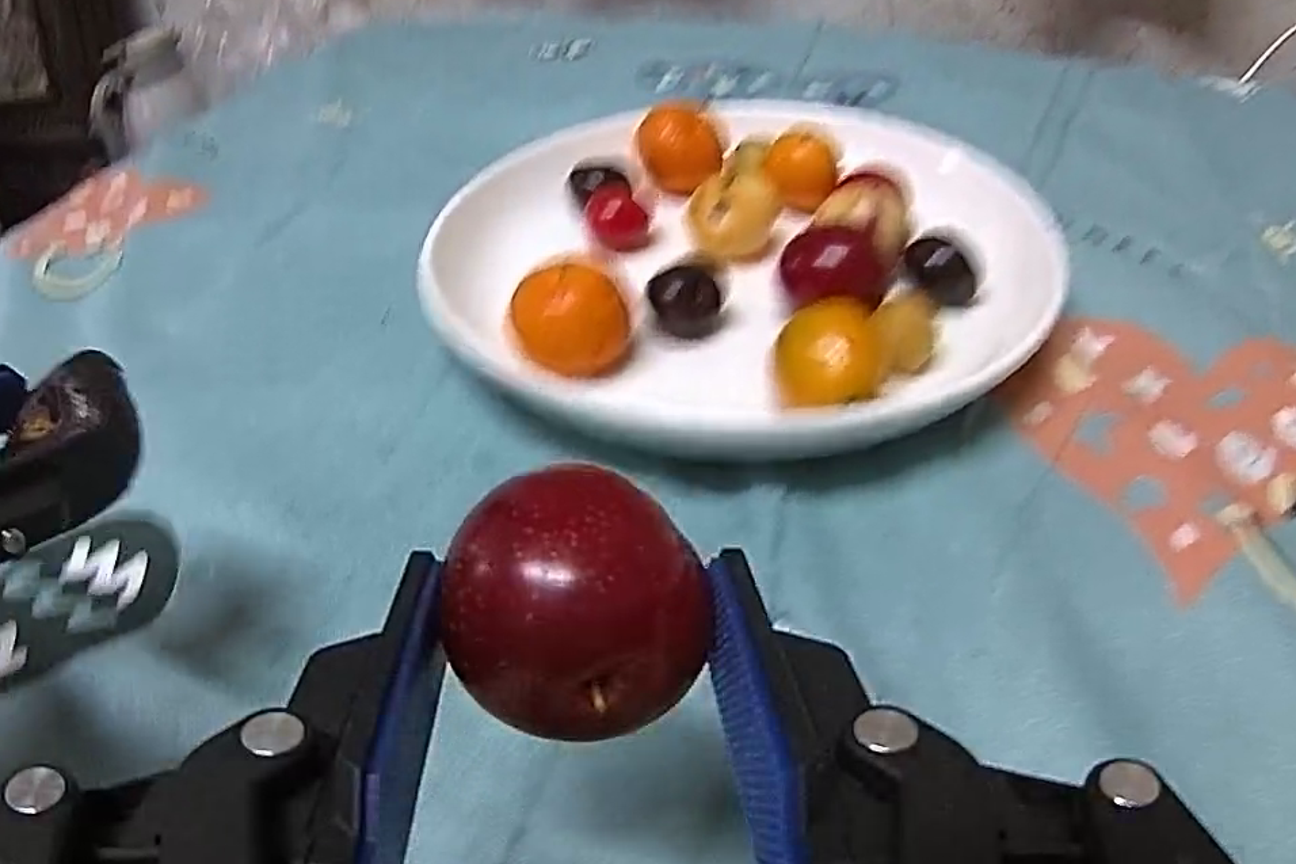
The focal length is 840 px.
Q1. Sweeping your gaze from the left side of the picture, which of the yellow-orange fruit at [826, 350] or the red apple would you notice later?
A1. the yellow-orange fruit

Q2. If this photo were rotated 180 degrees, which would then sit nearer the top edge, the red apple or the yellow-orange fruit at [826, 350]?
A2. the red apple

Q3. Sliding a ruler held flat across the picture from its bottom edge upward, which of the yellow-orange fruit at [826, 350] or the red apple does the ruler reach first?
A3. the red apple

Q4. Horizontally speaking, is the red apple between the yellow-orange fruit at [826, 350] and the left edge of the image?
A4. yes

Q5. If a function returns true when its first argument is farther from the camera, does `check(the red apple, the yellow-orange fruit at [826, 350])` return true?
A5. no

